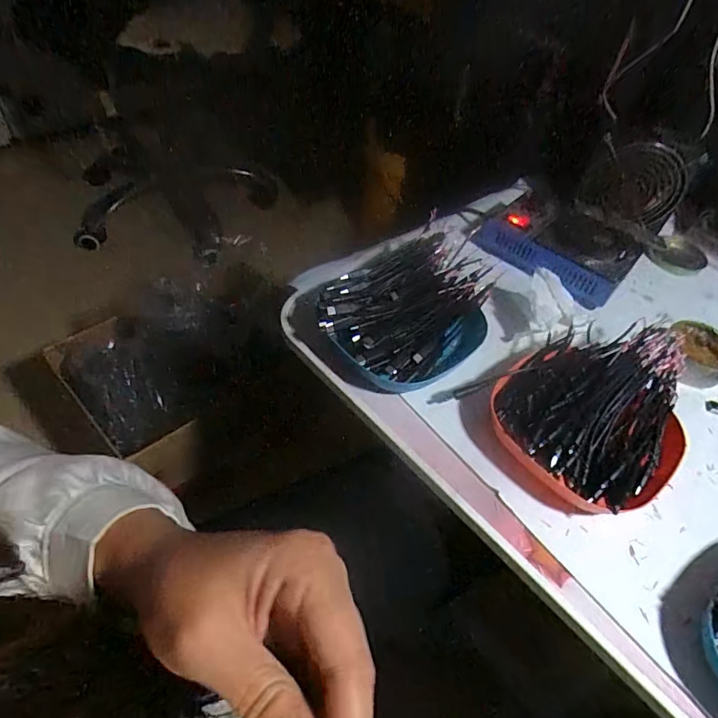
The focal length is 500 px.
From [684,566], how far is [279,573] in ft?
1.044

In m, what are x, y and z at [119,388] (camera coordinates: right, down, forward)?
(-0.352, 0.043, 0.729)

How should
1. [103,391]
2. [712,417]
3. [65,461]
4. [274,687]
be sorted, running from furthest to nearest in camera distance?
[103,391] > [712,417] > [65,461] > [274,687]

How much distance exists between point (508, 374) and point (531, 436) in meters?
0.060

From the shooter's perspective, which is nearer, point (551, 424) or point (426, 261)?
point (551, 424)

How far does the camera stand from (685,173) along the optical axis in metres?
0.557

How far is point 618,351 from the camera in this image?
0.419 m

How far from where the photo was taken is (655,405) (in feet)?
1.297

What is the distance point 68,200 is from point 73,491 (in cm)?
113.0

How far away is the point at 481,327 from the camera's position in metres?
0.454

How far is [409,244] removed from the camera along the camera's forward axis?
0.496m

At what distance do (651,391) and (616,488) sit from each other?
8.8cm

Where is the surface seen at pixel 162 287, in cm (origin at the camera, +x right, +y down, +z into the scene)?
(-33.1, -12.1, 83.4)

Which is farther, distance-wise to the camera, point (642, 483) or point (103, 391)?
point (103, 391)

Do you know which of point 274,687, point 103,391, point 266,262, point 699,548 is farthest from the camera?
point 266,262

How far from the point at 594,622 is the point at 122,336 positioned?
0.710m

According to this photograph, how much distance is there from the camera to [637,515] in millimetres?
373

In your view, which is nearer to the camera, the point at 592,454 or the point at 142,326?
the point at 592,454

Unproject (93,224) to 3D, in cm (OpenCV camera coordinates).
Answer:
(-63.7, -32.3, 119.0)

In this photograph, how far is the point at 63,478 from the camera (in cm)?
26.9

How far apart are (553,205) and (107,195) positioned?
105.7 cm

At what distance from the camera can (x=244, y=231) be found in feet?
2.597

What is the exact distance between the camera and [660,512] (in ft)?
1.238
